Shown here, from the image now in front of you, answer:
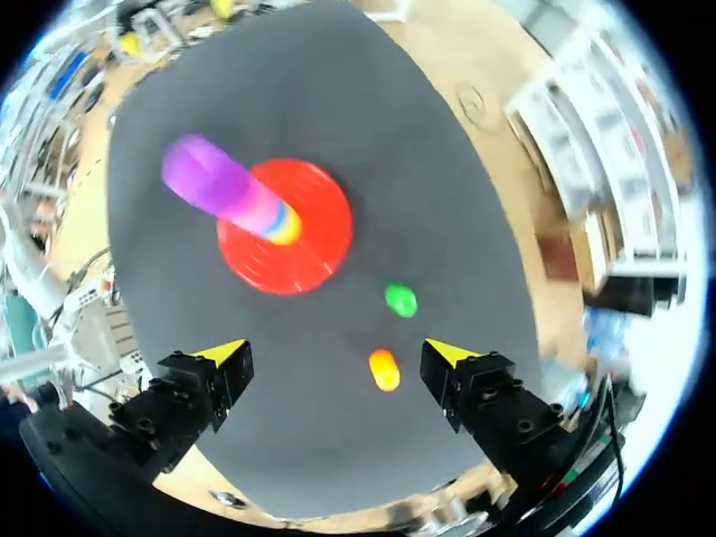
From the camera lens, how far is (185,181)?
0.092 m

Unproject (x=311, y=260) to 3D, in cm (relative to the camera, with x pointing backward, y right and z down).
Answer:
(-27.7, -3.9, -0.2)

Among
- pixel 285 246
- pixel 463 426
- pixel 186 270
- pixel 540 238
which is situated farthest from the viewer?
pixel 540 238

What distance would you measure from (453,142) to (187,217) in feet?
1.388

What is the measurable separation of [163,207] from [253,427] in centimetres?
38.8

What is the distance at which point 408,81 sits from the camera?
30.5cm

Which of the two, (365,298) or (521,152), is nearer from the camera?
(365,298)

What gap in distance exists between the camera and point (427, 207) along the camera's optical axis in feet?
1.001

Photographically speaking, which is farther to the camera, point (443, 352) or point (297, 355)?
point (297, 355)

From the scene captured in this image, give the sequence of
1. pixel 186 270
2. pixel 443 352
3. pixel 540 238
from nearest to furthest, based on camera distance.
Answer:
pixel 443 352, pixel 186 270, pixel 540 238

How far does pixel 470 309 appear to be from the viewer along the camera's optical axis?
307 millimetres

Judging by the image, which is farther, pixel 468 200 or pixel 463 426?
pixel 468 200

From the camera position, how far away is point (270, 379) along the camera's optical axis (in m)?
0.298

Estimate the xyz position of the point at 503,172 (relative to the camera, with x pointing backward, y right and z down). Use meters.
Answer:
(-1.118, 0.956, -0.534)

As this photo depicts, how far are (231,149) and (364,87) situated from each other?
230mm

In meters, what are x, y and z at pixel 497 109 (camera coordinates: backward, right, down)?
(-1.105, 1.033, -1.036)

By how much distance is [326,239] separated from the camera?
0.277 meters

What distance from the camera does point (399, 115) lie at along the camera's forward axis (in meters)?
0.305

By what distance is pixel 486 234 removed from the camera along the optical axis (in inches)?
12.10

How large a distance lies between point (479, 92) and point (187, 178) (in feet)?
5.888

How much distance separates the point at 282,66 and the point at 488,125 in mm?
1392

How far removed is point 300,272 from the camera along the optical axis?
0.908 ft

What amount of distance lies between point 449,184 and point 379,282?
0.175 metres
